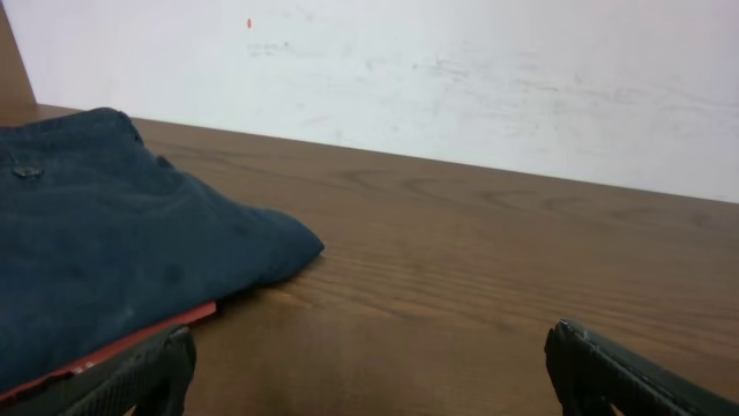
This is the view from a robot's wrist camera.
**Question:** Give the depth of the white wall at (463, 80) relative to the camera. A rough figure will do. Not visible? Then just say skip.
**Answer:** 55 cm.

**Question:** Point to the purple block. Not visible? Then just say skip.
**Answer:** skip

